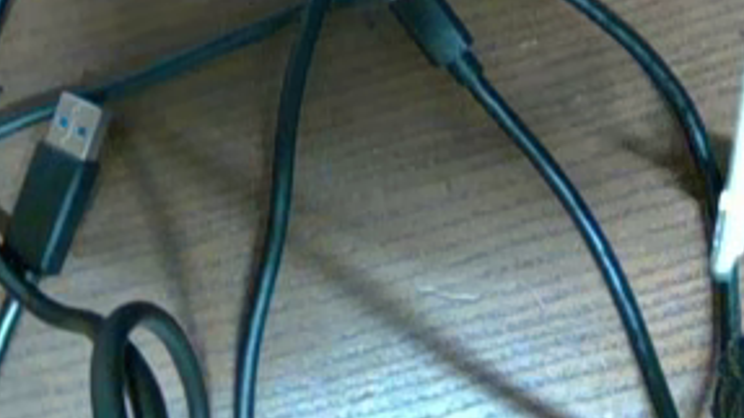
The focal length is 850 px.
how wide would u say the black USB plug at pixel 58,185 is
Maybe 1.4 centimetres.
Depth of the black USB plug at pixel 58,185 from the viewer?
I'd say 18.2 centimetres.
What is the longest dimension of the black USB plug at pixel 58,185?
3.9 centimetres.
